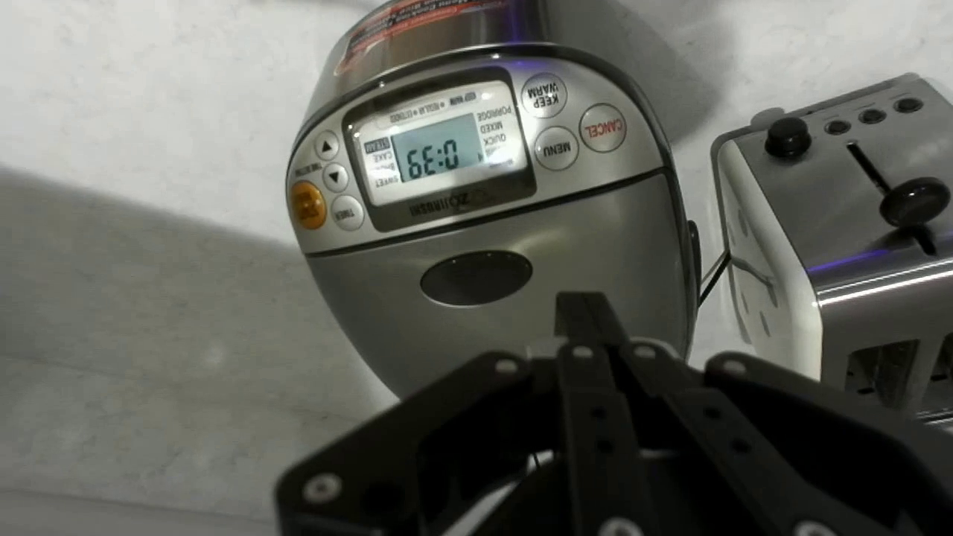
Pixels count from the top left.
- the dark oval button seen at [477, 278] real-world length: 6.0 cm
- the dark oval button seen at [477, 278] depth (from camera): 28.1 cm
